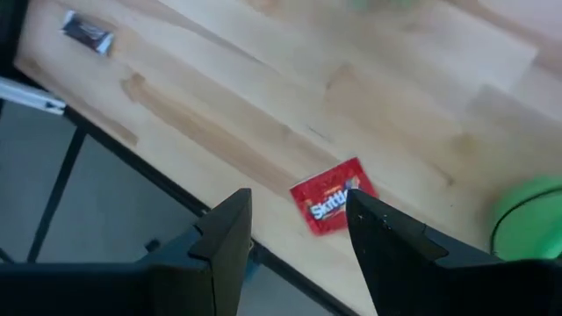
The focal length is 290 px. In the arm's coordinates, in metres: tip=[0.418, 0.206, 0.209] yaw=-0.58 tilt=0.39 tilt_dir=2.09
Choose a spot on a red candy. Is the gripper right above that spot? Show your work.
Red candy: at (331, 206)
Where the gripper would land: (358, 140)
Offset right in the picture ≈ -0.024 m
Offset up in the picture ≈ -0.074 m
Picture right, in the arm's axes = (cos(yaw), sin(yaw)) = (cos(-0.58), sin(-0.58)) = (0.836, -0.548)
Picture up, in the arm's axes = (-sin(yaw), cos(yaw)) = (0.548, 0.836)
Move = offset right * picture right + offset up * picture up = -0.024 * (0.836, -0.548) + (-0.074) * (0.548, 0.836) = (-0.061, -0.049) m
New position = tip + move = (0.418, 0.206) + (-0.061, -0.049) = (0.357, 0.157) m
Distance to move = sqrt((-0.061)^2 + (-0.049)^2) = 0.078 m
Lined up (within 0.02 m)? 0.078 >= 0.02, so no
